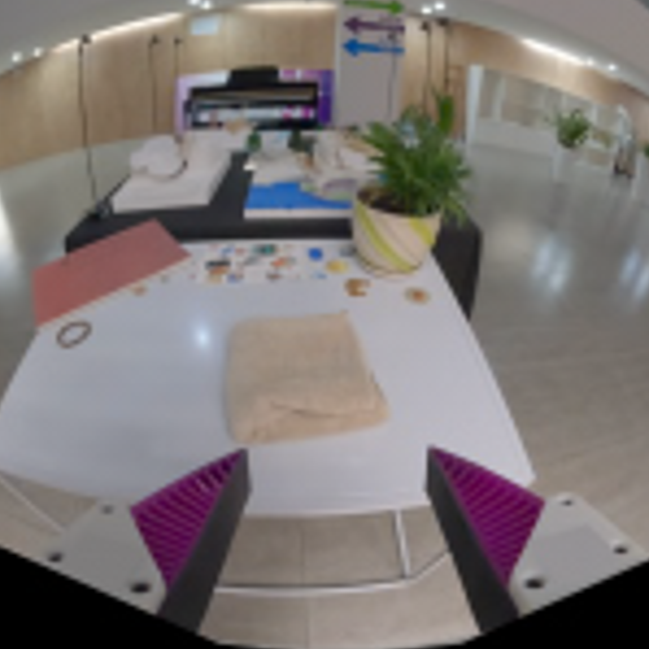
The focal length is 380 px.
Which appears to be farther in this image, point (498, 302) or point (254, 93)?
point (254, 93)

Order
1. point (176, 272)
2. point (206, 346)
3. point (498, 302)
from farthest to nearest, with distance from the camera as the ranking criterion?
1. point (498, 302)
2. point (176, 272)
3. point (206, 346)

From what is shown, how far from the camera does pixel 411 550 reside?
1026 mm

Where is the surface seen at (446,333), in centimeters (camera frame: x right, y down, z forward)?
(20.8, 1.6, 63.0)

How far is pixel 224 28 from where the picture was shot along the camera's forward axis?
13.407ft

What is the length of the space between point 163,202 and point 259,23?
4.966 m

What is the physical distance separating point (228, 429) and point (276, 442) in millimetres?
65

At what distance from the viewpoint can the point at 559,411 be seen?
1.445m

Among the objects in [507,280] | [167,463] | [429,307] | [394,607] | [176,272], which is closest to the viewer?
[167,463]

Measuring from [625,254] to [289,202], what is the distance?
3429mm

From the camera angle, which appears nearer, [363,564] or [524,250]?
[363,564]

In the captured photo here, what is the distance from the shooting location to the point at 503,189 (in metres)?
3.635

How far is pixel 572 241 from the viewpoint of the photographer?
9.120 feet

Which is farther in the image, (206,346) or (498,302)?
(498,302)

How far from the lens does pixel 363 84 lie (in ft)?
10.240

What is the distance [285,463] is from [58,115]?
22.963 feet

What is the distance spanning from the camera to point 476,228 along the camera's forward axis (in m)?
0.999

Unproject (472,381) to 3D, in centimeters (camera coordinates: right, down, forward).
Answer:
(22.5, 8.8, 54.9)

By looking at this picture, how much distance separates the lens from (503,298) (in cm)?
210.0

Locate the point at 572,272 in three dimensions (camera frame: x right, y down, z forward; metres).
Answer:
(1.841, -0.378, 2.383)

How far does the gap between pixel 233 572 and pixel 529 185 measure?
4655 mm

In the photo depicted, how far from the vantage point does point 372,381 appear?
20.23 inches

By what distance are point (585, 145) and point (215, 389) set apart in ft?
23.207
